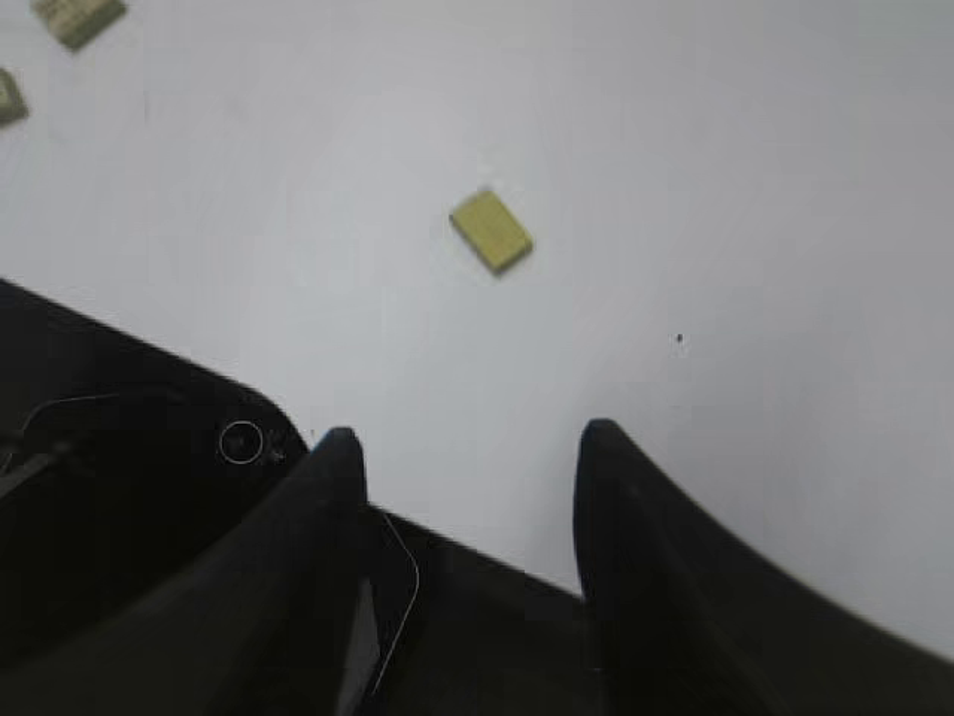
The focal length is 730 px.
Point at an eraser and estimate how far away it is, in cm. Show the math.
Location: (492, 233)
Opposite edges: (465, 199), (517, 262)
Apparent span = sqrt((517 - 465)^2 + (262 - 199)^2) = 82 px
Real span: about 3.4 cm
Depth = focal length * real span / apparent span = 730 * 3.4 / 82 = 30.3 cm
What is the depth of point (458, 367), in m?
0.307
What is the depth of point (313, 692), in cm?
8.6
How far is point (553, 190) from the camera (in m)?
0.313
